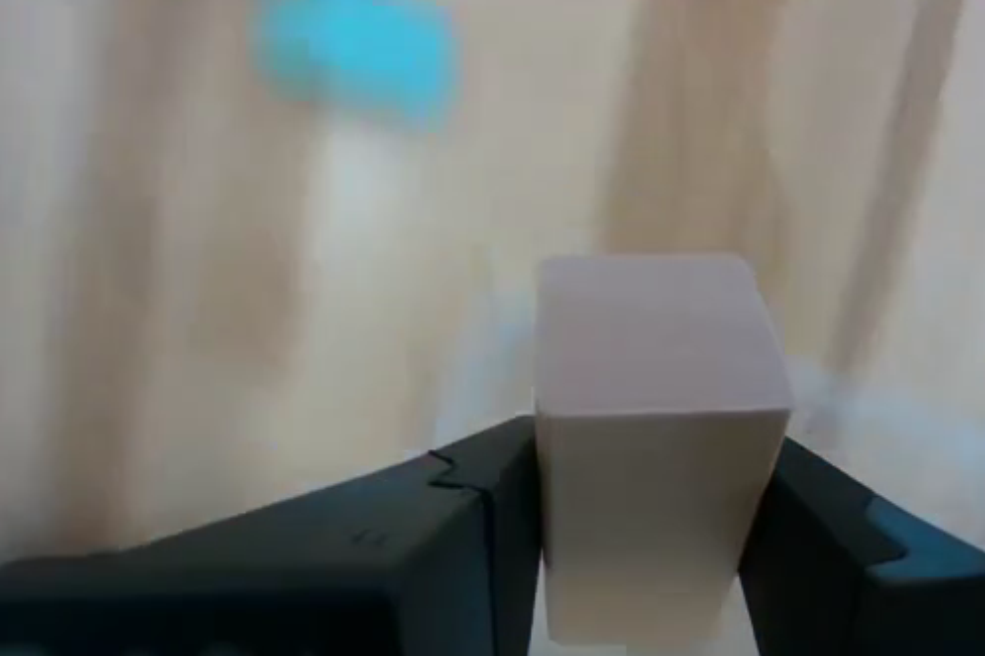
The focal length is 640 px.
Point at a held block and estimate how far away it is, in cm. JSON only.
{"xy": [660, 421], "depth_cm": 7.4}
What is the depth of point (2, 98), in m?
0.196
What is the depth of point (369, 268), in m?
0.209
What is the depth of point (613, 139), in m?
0.208
